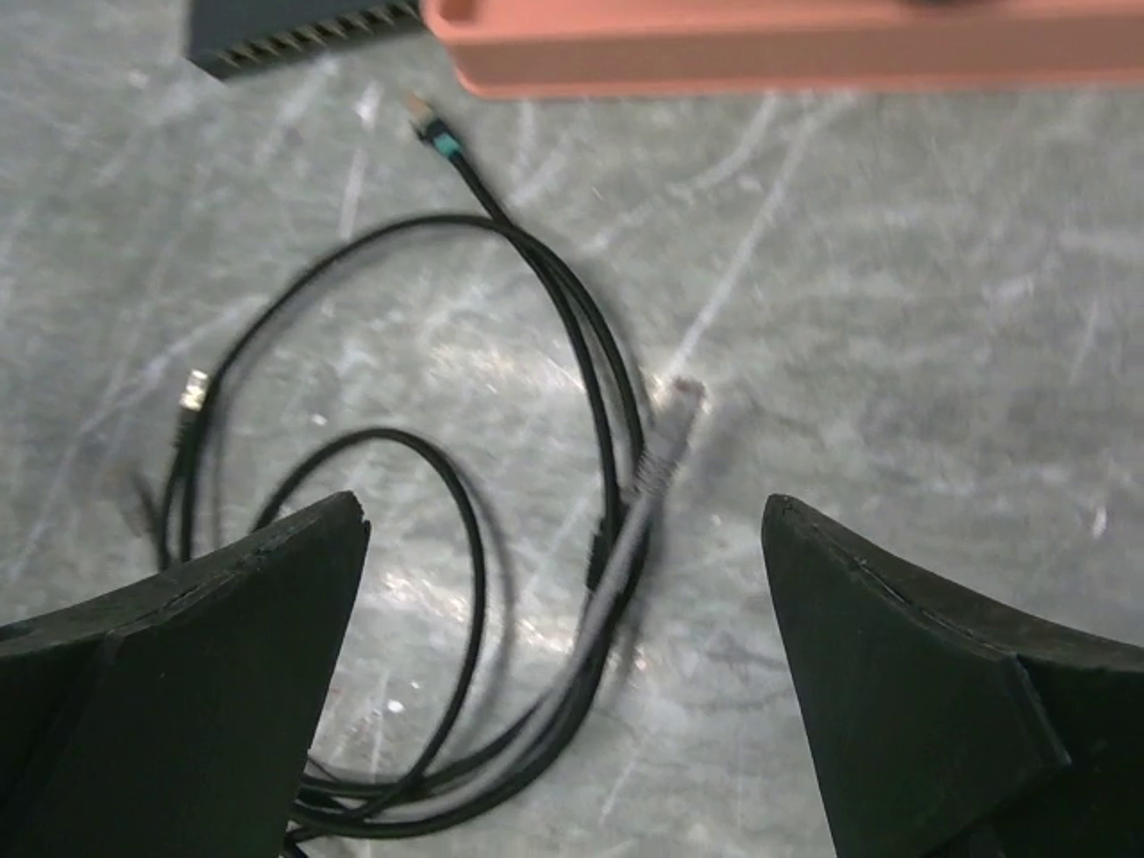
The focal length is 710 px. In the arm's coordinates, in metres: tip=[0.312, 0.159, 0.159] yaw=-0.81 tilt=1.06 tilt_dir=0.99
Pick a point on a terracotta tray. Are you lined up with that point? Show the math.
Terracotta tray: pixel (510, 45)
Spot straight below the gripper: (708, 518)
Offset right in the image ~ -0.070 m
Offset up in the image ~ 0.195 m
Image right, in the arm's axes = (cos(yaw), sin(yaw)) = (cos(-0.81), sin(-0.81)) = (0.689, -0.724)
Image up, in the arm's axes = (-sin(yaw), cos(yaw)) = (0.724, 0.689)
Move = offset right * image right + offset up * image up = -0.070 * (0.689, -0.724) + 0.195 * (0.724, 0.689) = (0.093, 0.185) m
Target = tip + move = (0.312, 0.159) + (0.093, 0.185) = (0.405, 0.344) m
Distance to move = sqrt(0.093**2 + 0.185**2) = 0.207 m
Lined up (within 0.02 m)? 0.207 >= 0.02, so no
